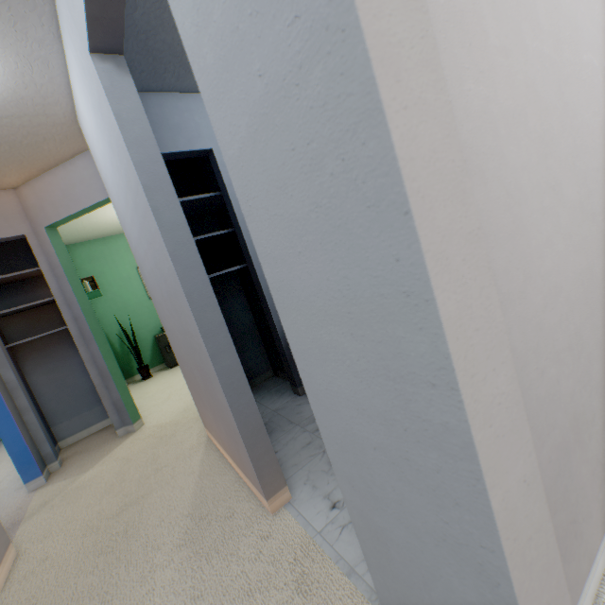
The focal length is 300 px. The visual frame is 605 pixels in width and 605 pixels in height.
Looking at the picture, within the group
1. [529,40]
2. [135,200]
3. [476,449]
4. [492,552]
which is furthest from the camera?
[135,200]

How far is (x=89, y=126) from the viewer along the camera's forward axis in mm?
1790

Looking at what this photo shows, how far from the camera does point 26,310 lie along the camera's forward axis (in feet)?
10.3

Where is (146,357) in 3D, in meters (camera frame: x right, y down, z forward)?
(-2.81, 0.99, 5.44)

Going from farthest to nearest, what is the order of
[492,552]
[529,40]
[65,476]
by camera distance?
[65,476], [529,40], [492,552]

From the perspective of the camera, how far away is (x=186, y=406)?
10.6 ft

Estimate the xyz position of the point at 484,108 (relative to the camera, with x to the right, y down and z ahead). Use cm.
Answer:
(38, -41, 64)

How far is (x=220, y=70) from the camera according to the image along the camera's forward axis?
0.49 meters

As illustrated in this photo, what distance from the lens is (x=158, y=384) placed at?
4.56 meters

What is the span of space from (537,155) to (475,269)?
25.8 inches

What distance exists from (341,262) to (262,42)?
0.30 meters

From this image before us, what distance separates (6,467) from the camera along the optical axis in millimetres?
3258

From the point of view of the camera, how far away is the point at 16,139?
82.3 inches

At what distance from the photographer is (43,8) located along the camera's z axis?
1.33 meters

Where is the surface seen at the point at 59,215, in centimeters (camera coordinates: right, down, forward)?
(-216, -77, 268)

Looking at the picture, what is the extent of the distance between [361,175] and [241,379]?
1.23m

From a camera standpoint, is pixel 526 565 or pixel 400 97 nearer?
pixel 400 97

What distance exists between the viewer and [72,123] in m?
2.12

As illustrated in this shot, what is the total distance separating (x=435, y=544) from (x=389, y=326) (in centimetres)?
37

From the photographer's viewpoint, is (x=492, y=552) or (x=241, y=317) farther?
(x=241, y=317)

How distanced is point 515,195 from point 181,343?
5.80 feet

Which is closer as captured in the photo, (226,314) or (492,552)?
(492,552)

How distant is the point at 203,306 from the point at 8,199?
272 centimetres
